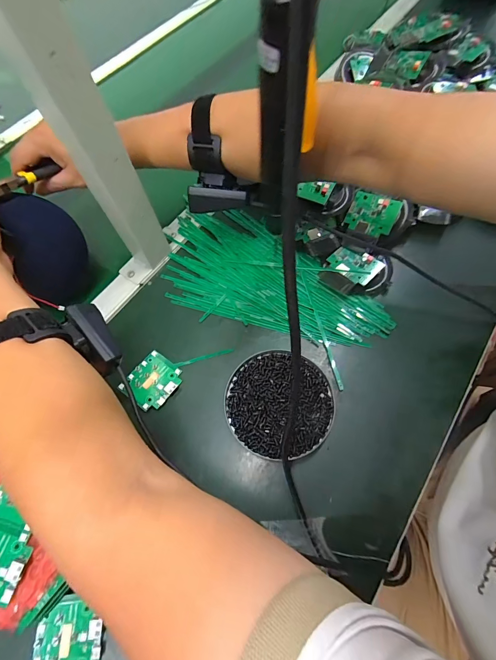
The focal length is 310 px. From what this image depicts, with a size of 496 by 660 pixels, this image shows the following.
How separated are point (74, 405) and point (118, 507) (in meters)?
0.067

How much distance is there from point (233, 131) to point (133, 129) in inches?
4.58

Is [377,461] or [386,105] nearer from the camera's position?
[386,105]

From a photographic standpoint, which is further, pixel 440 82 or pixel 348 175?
pixel 440 82

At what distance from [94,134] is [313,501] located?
0.392 metres

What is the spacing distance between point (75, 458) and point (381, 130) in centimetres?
33.9

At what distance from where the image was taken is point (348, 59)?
0.502 metres

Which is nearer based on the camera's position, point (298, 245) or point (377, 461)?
point (377, 461)

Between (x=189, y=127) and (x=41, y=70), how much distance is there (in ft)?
0.408

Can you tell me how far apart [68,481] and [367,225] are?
0.409 meters

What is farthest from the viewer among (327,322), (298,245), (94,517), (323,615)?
(298,245)

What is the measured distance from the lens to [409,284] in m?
0.382

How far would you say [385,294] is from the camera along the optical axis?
38.6cm

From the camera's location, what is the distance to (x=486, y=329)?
36.8cm

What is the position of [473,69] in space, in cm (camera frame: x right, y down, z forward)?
(35.7, -41.3, 48.6)

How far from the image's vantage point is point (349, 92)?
264 mm

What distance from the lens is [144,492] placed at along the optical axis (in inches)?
6.85

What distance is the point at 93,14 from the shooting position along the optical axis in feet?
3.361

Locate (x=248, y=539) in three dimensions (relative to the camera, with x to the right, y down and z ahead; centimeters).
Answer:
(0.0, 11.2, 16.4)

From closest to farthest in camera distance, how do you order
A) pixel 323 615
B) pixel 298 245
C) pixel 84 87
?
pixel 323 615
pixel 84 87
pixel 298 245

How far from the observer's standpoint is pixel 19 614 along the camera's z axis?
0.799 feet

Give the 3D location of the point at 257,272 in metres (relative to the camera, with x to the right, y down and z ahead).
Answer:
(0.012, -0.076, 0.407)

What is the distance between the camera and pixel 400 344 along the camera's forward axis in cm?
36.3
